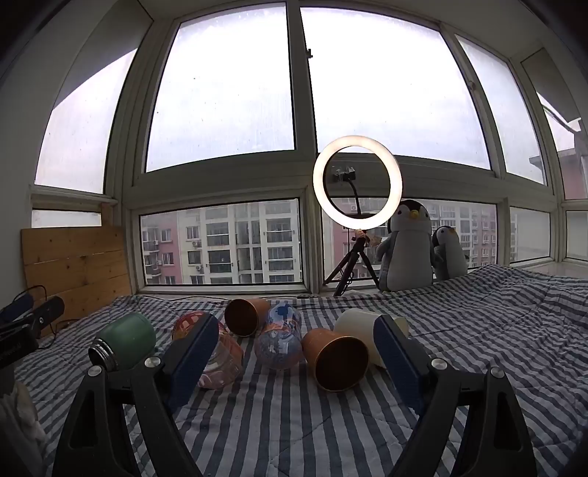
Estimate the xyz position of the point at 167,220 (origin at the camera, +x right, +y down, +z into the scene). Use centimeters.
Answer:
(-47.4, -12.6, 74.5)

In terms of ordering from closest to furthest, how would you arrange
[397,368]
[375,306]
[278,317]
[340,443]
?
[397,368] < [340,443] < [278,317] < [375,306]

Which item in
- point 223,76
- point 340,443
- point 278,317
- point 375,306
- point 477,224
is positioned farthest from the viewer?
point 477,224

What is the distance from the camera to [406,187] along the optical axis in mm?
679

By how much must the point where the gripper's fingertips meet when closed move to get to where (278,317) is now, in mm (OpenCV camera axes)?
(-27, 61, 210)

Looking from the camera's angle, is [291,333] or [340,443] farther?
[291,333]

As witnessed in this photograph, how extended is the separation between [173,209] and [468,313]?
0.919 m

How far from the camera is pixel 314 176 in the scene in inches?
24.45

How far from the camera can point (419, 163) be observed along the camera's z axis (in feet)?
2.279

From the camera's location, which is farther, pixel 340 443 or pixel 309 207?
pixel 309 207

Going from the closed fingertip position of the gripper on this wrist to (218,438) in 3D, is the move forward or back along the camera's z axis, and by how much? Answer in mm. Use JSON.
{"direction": "forward", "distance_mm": 26}

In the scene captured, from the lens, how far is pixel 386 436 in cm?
14.7

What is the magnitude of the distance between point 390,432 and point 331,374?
0.117m

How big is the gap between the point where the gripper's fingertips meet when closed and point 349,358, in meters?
0.177

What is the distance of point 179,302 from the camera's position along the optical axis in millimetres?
577

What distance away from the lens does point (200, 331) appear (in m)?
0.090

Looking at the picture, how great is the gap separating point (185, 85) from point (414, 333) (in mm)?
1105

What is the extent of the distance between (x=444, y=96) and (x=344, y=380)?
3.775ft

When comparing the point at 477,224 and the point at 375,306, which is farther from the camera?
the point at 477,224

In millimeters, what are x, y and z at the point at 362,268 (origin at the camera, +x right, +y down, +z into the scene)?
(211, 43, 681)

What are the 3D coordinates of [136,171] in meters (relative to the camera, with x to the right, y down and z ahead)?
(-0.604, -0.319, 0.670)

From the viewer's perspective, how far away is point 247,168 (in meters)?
0.669

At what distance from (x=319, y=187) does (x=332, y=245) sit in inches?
7.79

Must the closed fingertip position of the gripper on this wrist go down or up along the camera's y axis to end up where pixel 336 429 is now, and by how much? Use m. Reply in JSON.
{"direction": "down", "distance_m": 0.133}

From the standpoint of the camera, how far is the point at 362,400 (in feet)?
0.683

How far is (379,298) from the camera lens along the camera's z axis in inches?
21.82

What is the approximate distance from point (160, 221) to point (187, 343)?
824mm
